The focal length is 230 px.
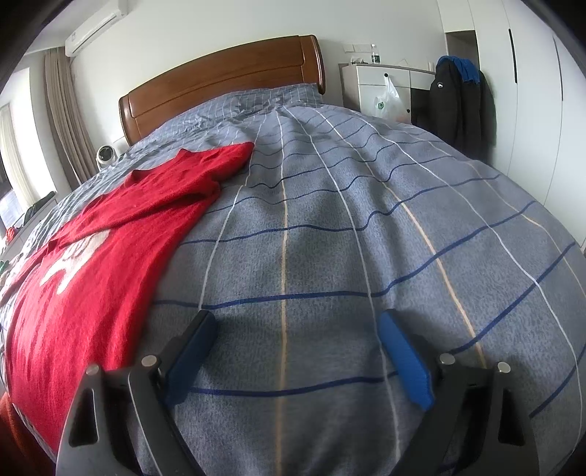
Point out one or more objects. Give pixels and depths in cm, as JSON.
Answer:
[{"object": "wooden headboard", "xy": [223, 84], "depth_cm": 136.4}]

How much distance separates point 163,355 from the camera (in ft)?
0.23

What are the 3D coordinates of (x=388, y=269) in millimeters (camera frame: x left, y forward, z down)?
(-52, 117, 10)

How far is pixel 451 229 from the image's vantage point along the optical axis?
0.389ft

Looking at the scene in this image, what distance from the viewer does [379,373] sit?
0.08 m

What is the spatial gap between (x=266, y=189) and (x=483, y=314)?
0.695ft

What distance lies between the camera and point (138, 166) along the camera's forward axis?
56.0 cm

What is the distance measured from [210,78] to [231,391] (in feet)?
6.67

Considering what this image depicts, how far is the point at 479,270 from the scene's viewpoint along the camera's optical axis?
0.09 m

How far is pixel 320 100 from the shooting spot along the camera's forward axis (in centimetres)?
119.5

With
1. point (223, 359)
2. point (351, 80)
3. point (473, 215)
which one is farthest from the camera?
point (351, 80)

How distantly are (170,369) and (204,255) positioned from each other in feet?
0.31

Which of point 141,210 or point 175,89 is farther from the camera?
point 175,89

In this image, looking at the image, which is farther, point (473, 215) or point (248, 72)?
point (248, 72)

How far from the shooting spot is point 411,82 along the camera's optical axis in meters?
1.16

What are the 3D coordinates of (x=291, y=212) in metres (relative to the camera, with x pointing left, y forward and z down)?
(0.002, 0.175, -0.031)

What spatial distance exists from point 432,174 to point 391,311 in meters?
0.15

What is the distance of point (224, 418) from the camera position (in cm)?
6.9
